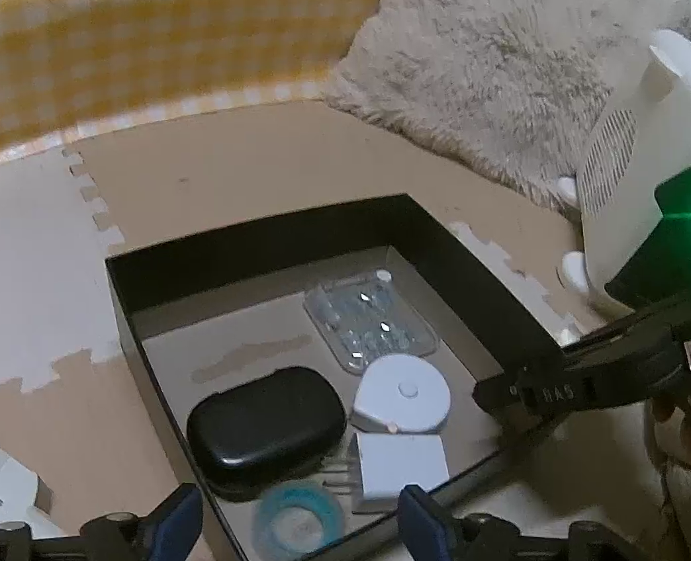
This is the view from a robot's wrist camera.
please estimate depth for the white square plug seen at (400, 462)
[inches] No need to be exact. Approximately 9 in.
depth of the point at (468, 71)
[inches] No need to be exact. 19 in or so.
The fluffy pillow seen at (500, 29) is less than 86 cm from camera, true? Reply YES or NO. YES
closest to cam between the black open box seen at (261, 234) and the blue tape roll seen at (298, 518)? The blue tape roll.
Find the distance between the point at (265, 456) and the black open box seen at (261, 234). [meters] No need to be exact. The distance is about 0.13 m.
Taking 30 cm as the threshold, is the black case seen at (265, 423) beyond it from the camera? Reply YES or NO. NO
